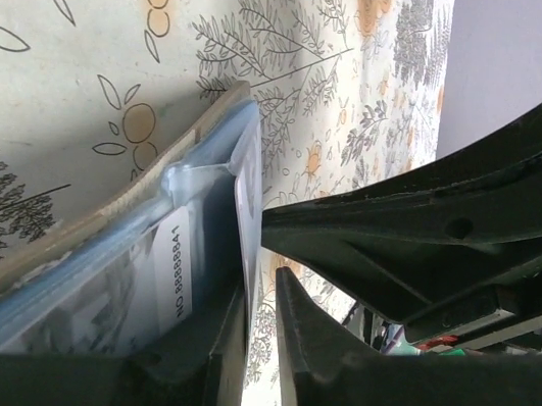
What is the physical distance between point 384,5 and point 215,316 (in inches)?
11.29

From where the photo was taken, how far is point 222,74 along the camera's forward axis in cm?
15.6

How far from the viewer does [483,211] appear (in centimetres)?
15.1

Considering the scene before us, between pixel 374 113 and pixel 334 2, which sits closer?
pixel 334 2

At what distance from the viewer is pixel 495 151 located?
0.524 ft

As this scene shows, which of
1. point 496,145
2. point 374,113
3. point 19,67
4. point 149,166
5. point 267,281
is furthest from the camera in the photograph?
point 374,113

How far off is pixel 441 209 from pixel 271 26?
99 mm

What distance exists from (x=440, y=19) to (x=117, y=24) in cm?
49.2

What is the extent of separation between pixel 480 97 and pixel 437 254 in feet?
1.828

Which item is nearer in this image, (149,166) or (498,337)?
(149,166)

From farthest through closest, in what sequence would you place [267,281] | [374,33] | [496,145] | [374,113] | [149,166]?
[374,113] > [374,33] > [267,281] > [496,145] > [149,166]

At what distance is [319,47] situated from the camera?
227mm

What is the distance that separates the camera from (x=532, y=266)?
0.151 meters

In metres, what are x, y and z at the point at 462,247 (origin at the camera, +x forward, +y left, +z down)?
(0.168, -0.074, 0.017)

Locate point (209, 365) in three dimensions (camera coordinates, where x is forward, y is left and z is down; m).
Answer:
(0.068, 0.010, 0.025)

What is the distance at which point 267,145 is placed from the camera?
19.4 cm

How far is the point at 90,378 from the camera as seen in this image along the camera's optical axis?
0.032 m

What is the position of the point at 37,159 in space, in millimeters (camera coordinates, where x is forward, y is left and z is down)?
(99, 53, -10)

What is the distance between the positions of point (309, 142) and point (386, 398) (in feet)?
0.686

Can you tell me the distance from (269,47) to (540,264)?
131 millimetres

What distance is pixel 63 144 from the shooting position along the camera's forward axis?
10.4cm

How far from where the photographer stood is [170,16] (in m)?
0.129
